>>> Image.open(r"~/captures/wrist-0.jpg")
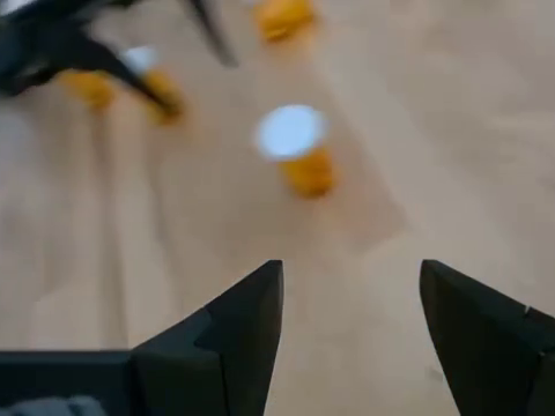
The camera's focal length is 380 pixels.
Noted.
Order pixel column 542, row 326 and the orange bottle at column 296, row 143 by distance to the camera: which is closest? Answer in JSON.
{"answer": "pixel column 542, row 326"}
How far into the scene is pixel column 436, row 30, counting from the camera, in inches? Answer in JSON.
{"answer_in": 13.4}
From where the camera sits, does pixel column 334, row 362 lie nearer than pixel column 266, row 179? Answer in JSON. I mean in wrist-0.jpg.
{"answer": true}
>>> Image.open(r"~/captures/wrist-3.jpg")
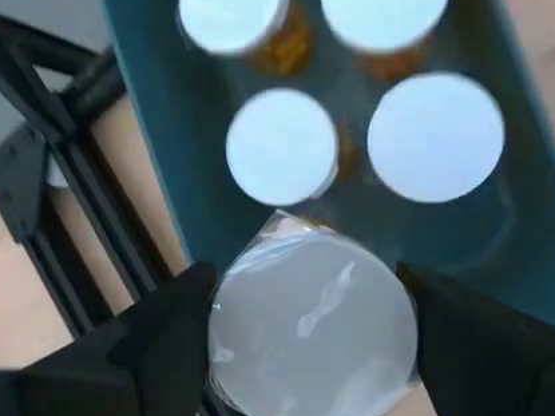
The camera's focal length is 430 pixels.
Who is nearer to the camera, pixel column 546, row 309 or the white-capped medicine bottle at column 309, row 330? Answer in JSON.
{"answer": "white-capped medicine bottle at column 309, row 330"}
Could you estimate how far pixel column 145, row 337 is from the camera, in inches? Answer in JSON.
{"answer_in": 2.6}
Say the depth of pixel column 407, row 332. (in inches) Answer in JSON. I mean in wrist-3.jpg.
{"answer_in": 3.5}
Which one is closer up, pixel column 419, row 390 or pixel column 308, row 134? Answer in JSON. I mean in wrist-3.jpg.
{"answer": "pixel column 308, row 134"}
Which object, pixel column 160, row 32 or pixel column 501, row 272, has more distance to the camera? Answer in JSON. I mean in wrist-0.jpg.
{"answer": "pixel column 160, row 32"}
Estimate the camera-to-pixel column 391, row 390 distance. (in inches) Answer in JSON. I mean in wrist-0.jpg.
{"answer_in": 8.6}
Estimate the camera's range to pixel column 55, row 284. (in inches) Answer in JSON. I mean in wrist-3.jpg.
{"answer_in": 10.7}
